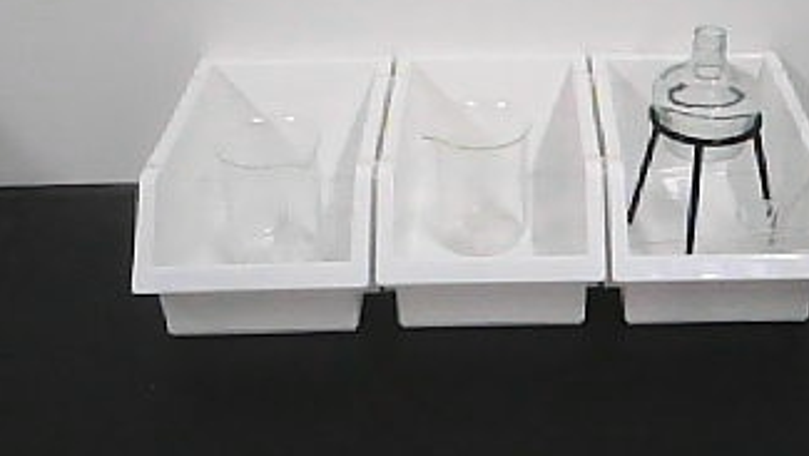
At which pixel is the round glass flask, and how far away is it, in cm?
(710, 95), 89.2 cm
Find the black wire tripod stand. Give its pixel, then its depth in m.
(695, 165), 1.019 m
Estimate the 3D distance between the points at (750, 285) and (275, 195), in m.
0.397
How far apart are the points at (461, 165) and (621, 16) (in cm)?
18.0
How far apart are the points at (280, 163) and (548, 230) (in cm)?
22.9
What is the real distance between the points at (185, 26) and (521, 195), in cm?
30.1
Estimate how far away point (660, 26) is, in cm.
99.9
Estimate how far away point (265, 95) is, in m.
0.990
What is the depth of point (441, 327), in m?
0.850
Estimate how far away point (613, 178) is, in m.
0.836
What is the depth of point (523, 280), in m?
0.838
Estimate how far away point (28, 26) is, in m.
0.982
